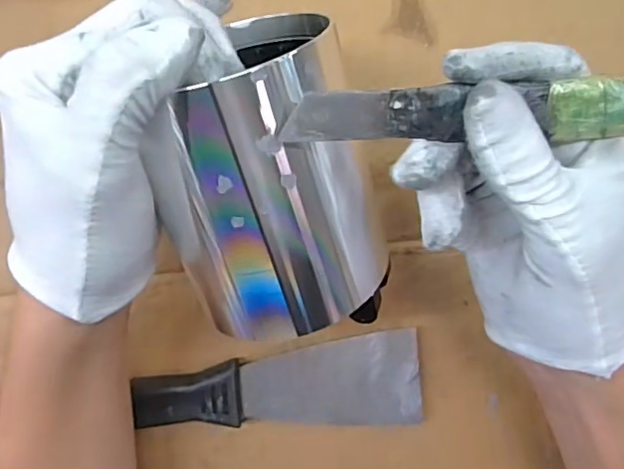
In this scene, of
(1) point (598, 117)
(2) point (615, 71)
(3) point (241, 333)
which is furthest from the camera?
(2) point (615, 71)

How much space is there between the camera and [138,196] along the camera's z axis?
195mm

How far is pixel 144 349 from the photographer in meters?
0.310

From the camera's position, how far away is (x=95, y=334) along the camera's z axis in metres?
0.233

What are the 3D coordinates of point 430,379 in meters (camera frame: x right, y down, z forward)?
(0.065, 0.077, 0.313)

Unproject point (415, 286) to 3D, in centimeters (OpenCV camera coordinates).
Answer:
(5.6, 2.7, 30.6)

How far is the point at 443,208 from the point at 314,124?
0.193 ft

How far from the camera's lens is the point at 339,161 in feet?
0.731

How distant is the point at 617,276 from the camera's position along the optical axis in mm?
202

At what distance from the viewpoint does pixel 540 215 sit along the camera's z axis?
183 millimetres

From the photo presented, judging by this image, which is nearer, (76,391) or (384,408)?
(76,391)

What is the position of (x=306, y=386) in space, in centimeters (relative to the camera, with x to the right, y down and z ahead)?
(-0.2, 7.7, 30.5)

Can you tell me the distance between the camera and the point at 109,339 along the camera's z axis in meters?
0.242

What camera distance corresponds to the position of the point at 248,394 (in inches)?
12.03

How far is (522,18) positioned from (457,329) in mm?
171

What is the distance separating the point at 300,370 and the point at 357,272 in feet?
0.273

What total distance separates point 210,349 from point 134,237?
11.9cm

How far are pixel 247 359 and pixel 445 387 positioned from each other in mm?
107

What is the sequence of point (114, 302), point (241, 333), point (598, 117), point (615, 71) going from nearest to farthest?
point (598, 117) < point (114, 302) < point (241, 333) < point (615, 71)

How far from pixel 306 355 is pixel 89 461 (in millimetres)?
106

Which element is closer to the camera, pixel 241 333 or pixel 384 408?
pixel 241 333

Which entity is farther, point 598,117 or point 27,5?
point 27,5

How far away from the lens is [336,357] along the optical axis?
30.3 centimetres
